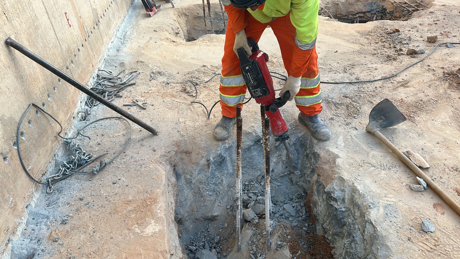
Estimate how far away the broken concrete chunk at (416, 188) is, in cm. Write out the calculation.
Edges: (409, 187), (424, 188)
Actual size: about 12.5 cm
Size in the image = sqrt((424 - 409)^2 + (188 - 187)^2) = 15 px
Focal length: about 270 px
Distance from the camera = focal length * actual size / size in the image = 270 * 12.5 / 15 = 225.0 cm
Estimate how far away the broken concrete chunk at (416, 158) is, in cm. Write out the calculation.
Edges: (407, 150), (426, 168)
Actual size: about 24.7 cm
Size in the image = sqrt((426 - 407)^2 + (168 - 150)^2) = 26 px
Distance from the camera = focal length * actual size / size in the image = 270 * 24.7 / 26 = 256.5 cm
